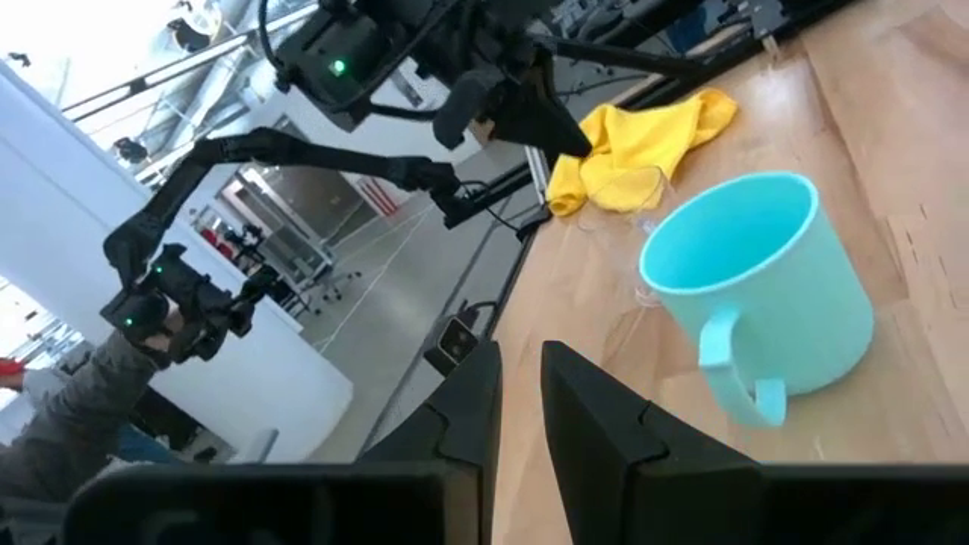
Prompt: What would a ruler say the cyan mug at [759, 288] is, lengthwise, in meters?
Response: 0.115 meters.

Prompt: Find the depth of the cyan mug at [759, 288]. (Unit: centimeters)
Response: 21.0 centimeters.

